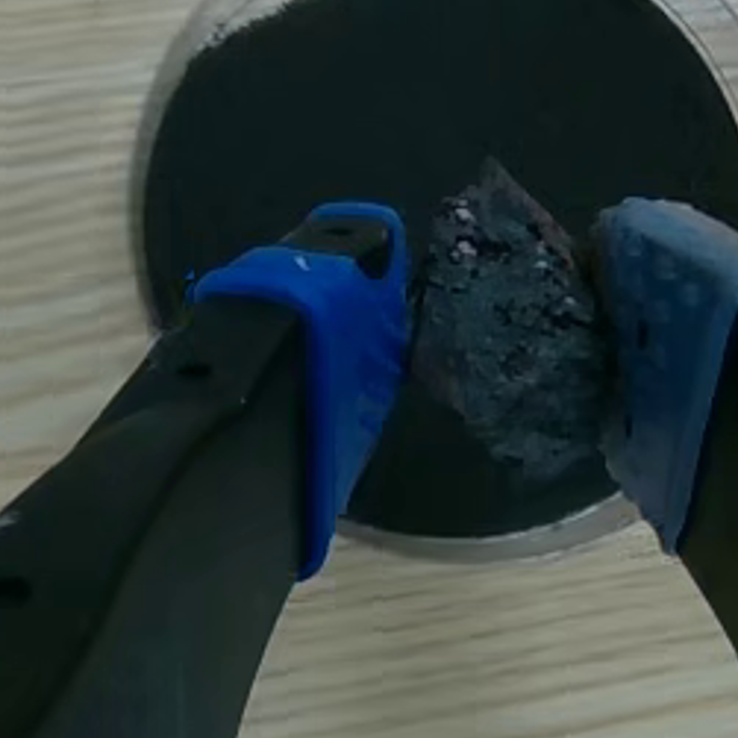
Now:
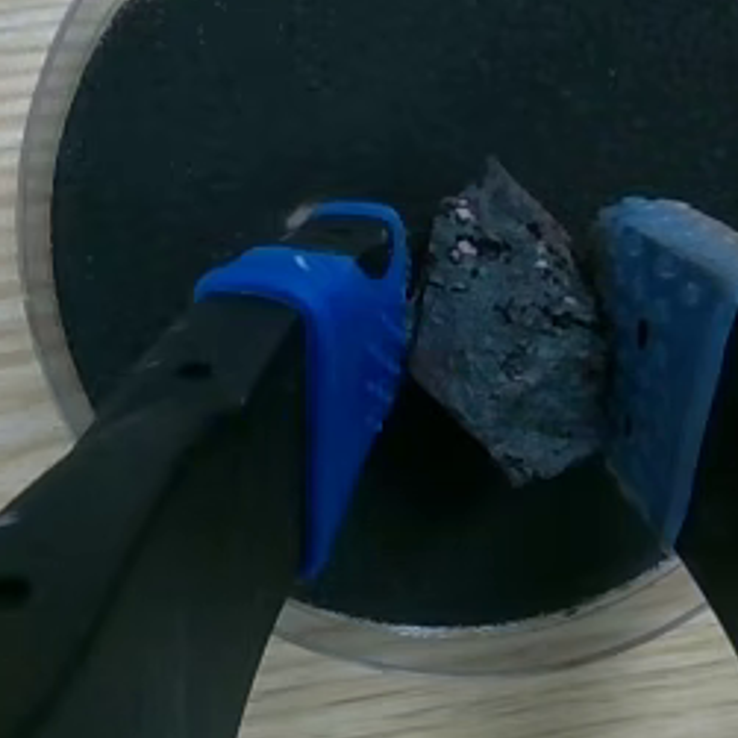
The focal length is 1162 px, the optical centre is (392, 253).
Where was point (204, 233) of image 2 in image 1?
[264, 230]
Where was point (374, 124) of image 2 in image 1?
[394, 143]
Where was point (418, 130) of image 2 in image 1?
[429, 147]
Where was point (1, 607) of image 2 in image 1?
on the gripper
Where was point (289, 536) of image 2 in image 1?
on the gripper
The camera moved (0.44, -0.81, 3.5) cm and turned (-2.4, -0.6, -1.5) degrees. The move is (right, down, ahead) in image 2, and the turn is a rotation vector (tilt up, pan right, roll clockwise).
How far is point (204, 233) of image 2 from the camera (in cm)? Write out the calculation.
Same point in image 1: (264, 230)
Lens distortion: small
Without the rotation = (264, 230) rotated by (2.4, 0.6, 1.5) degrees = (277, 178)
Shift in x = 277 - 204 = 73 px
Pixels from centre = 277 - 392 = -115 px
Depth = (focal length * move right - pixels from centre * move ahead) / shift = (1162 * 0.44 - (-115) * 3.5) / 73 = (511.28 - (-402.5)) / 73 = 913.78 / 73 = 12.5 cm
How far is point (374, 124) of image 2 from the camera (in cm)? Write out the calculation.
Same point in image 1: (394, 143)
Lens distortion: small
Without the rotation = (394, 143) rotated by (2.4, 0.6, 1.5) degrees = (410, 94)
Shift in x = 410 - 374 = 36 px
Pixels from centre = 410 - 392 = 18 px
Depth = (focal length * move right - pixels from centre * move ahead) / shift = (1162 * 0.44 - 18 * 3.5) / 36 = (511.28 - 63) / 36 = 448.28 / 36 = 12.5 cm
